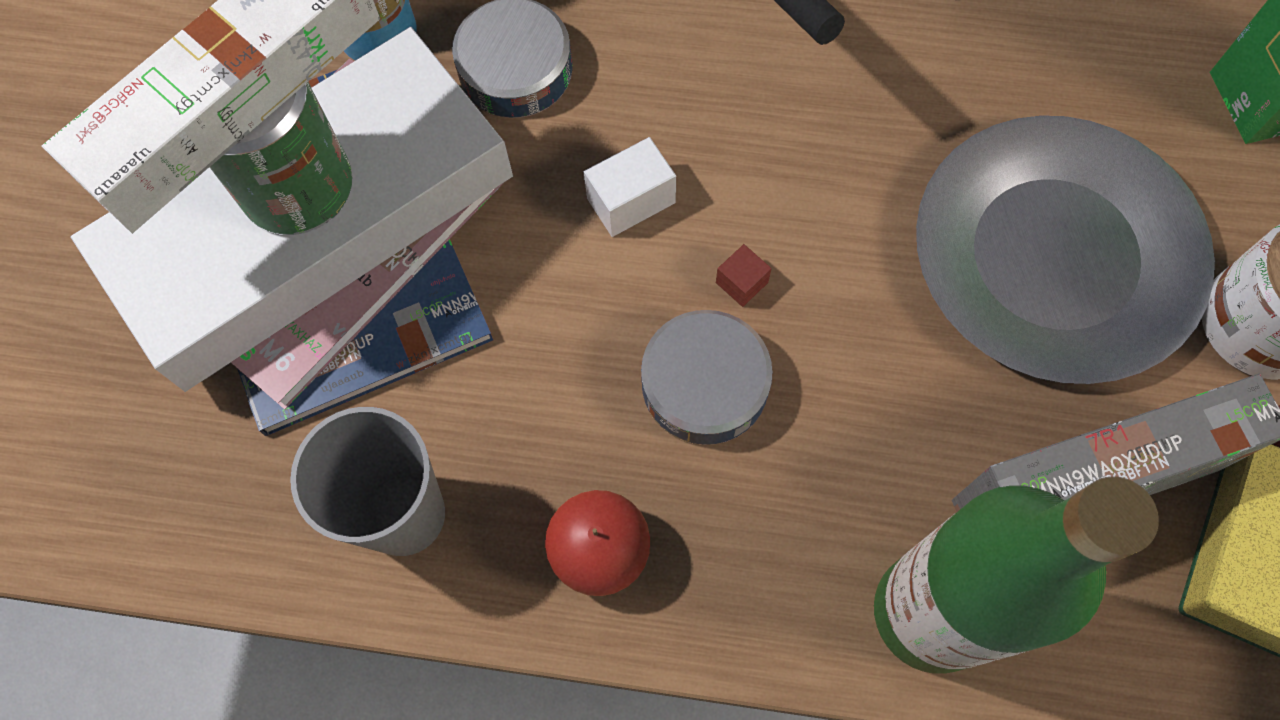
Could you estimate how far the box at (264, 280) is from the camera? 27.9 inches
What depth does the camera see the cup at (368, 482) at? 28.5 inches
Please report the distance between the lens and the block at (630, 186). 30.2 inches
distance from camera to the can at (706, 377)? 28.6 inches
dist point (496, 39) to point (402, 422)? 12.7 inches
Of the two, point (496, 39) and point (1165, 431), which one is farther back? point (496, 39)
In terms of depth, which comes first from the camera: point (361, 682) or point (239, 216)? point (239, 216)
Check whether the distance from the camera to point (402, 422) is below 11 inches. no
